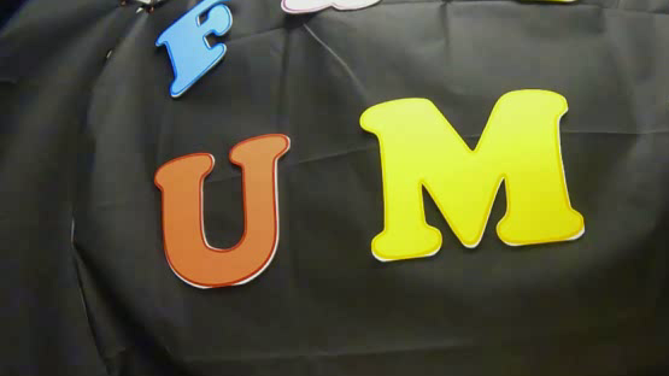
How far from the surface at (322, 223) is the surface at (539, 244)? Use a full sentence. The actual distance between the surface at (539, 244) and the surface at (322, 223) is close to 13.8 inches.
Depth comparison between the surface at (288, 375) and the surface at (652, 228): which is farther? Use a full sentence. Between the surface at (652, 228) and the surface at (288, 375), the one that lies farther from the camera is the surface at (288, 375).
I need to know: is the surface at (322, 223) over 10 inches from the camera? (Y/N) Y
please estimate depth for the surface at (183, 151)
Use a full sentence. Seen from the camera, the surface at (183, 151) lies at a depth of 31.0 inches.
